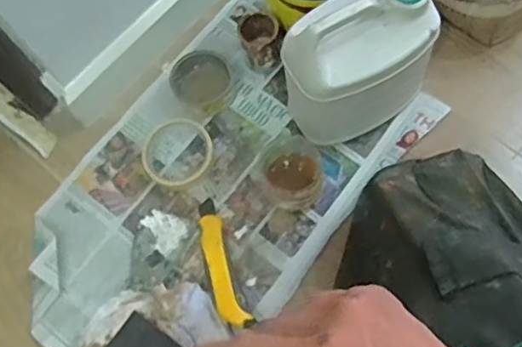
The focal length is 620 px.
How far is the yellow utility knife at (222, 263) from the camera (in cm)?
75.6
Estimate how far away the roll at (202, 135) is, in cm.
81.0
